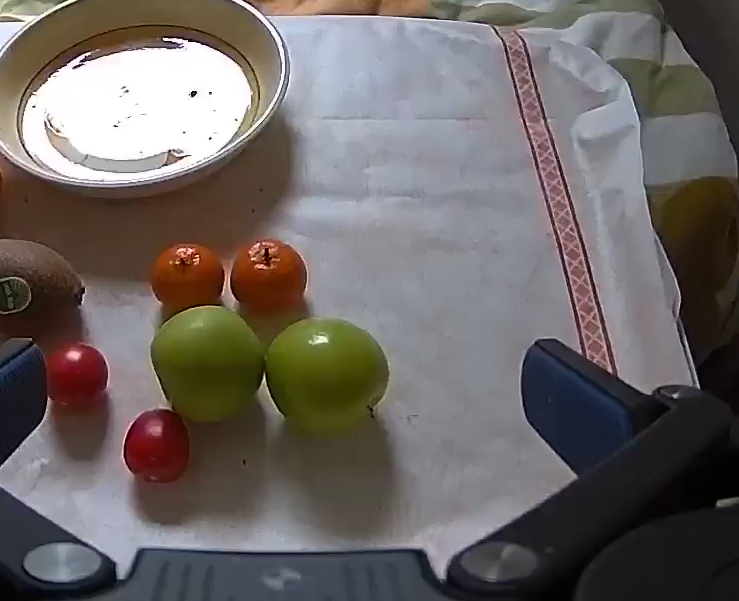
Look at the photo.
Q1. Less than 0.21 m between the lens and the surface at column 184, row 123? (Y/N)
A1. N

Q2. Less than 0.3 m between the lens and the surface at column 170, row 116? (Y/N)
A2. N

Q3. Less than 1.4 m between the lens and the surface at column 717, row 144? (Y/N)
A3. Y

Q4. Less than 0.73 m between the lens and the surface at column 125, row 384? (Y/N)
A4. Y

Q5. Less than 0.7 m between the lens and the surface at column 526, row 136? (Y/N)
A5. Y

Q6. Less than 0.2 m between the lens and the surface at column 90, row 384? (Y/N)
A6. N

